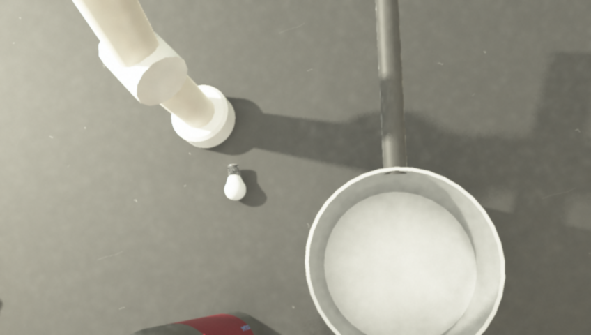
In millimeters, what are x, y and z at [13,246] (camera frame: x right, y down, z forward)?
(-365, 102, 576)

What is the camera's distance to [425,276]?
1.537ft

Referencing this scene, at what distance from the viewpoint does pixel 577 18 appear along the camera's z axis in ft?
1.668

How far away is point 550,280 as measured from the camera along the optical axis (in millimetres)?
449

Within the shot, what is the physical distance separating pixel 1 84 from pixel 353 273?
56.8 cm

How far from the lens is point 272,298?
497 mm

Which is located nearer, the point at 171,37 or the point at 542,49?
the point at 542,49

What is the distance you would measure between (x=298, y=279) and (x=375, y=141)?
181mm

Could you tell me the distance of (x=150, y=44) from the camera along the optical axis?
0.376m

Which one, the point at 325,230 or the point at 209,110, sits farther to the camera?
the point at 209,110

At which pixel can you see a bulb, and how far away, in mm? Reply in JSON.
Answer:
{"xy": [235, 183], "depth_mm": 514}

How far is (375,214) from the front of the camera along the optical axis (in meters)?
0.494

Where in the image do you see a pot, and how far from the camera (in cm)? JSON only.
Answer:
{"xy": [403, 236], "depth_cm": 48.3}

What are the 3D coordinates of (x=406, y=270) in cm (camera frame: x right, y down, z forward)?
(11.8, 10.9, 47.4)

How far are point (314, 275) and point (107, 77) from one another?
0.403 m

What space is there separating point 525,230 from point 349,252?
185 mm

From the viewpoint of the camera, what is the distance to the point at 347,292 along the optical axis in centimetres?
48.0

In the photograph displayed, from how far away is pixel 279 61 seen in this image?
1.865ft

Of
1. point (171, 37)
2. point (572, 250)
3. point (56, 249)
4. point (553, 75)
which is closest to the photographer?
point (572, 250)
